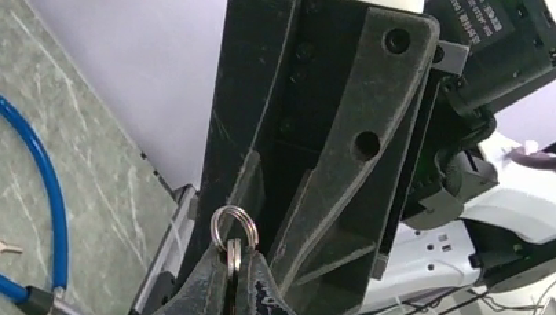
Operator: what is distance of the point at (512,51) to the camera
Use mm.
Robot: about 258 millimetres
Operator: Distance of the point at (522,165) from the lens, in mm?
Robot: about 420 millimetres
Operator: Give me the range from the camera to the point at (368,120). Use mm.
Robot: about 177 millimetres
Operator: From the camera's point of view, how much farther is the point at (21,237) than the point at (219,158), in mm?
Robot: about 342 millimetres
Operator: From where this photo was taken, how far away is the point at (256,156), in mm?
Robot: about 179 millimetres
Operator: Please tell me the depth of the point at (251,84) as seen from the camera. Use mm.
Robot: about 185 millimetres
